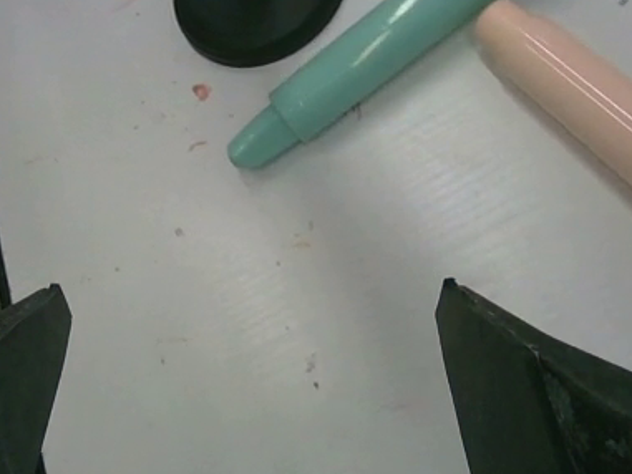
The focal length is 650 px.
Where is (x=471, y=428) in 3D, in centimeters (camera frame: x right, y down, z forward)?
(3.0, 3.7, 12.8)

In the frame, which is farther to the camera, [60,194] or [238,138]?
[60,194]

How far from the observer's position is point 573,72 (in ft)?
0.958

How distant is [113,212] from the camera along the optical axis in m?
0.379

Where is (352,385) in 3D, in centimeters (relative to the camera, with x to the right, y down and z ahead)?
(1.7, 7.0, 31.3)

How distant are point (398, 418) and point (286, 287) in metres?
0.084

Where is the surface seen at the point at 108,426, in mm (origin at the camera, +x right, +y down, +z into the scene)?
(-111, 102, 345)

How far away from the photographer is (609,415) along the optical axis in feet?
0.257

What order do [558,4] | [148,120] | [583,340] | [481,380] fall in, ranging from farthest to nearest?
1. [148,120]
2. [558,4]
3. [583,340]
4. [481,380]

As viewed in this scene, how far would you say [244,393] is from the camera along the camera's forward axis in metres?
0.327

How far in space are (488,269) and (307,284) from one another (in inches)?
3.47

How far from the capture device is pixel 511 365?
105 millimetres

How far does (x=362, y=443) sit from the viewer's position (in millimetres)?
305

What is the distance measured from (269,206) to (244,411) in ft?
0.350

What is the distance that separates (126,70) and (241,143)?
0.384ft

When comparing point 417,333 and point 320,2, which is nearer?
point 417,333

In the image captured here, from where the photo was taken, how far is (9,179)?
41.0 cm

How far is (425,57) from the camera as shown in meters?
0.344

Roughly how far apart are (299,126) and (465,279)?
110mm

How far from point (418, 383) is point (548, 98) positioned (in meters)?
0.143

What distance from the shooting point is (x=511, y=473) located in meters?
0.107

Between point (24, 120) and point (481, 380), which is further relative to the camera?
point (24, 120)

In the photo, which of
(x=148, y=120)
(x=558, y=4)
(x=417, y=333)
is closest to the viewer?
(x=417, y=333)
